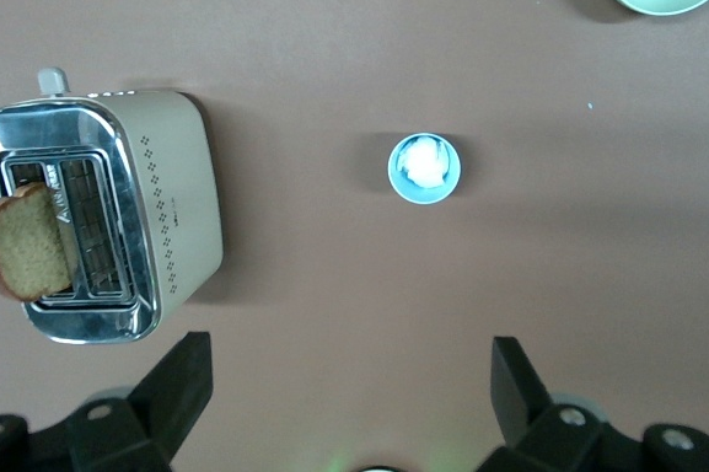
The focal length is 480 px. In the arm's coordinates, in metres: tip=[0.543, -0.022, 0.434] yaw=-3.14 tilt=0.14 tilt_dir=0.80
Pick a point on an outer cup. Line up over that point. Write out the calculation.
Outer cup: at (415, 194)
Where the gripper would land: (407, 170)
Error right in the picture ≈ 0.011 m
Error up in the picture ≈ -0.023 m
Picture right, in the arm's axes = (cos(yaw), sin(yaw)) = (cos(-3.14), sin(-3.14)) = (-1.000, -0.002)
Picture up, in the arm's axes = (-sin(yaw), cos(yaw)) = (0.002, -1.000)
Move = error right × picture right + error up × picture up = 0.011 × (-1.000, -0.002) + (-0.023) × (0.002, -1.000) = (-0.011, 0.023) m
Goal = tip + move = (0.543, -0.022) + (-0.011, 0.023) = (0.532, 0.001) m
Distance to move = √((-0.011)² + 0.023²) = 0.025 m
Lined up before moving (within 0.02 m)? 0.025 ≥ 0.02, so no
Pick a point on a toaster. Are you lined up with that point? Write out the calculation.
Toaster: at (123, 159)
Where the gripper would land: (407, 170)
Error right in the picture ≈ -0.259 m
Error up in the picture ≈ 0.033 m
Picture right, in the arm's axes = (cos(yaw), sin(yaw)) = (cos(-3.14), sin(-3.14)) = (-1.000, -0.002)
Picture up, in the arm's axes = (-sin(yaw), cos(yaw)) = (0.002, -1.000)
Move = error right × picture right + error up × picture up = -0.259 × (-1.000, -0.002) + 0.033 × (0.002, -1.000) = (0.259, -0.032) m
Goal = tip + move = (0.543, -0.022) + (0.259, -0.032) = (0.802, -0.054) m
Distance to move = √(0.259² + (-0.032)²) = 0.261 m
Lined up (within 0.02 m)? 0.261 ≥ 0.02, so no
